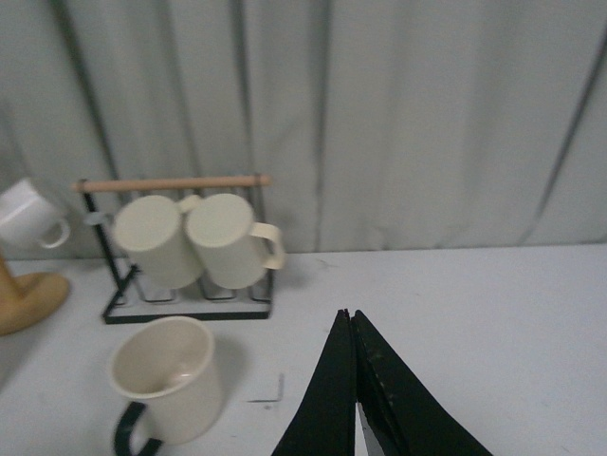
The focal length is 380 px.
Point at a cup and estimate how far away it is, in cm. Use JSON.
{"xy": [163, 370], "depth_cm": 40.9}
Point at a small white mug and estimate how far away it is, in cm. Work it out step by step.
Position in the image: (30, 218)
Edges: (35, 186), (35, 247)
Apparent size = 247 − 186 = 61 px
Real size ≈ 8.2 cm
Distance = focal length × real size / apparent size = 380 × 8.2 / 61 = 51.1 cm
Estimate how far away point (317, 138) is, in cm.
50.1
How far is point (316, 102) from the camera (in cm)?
47.3
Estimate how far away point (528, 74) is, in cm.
45.3
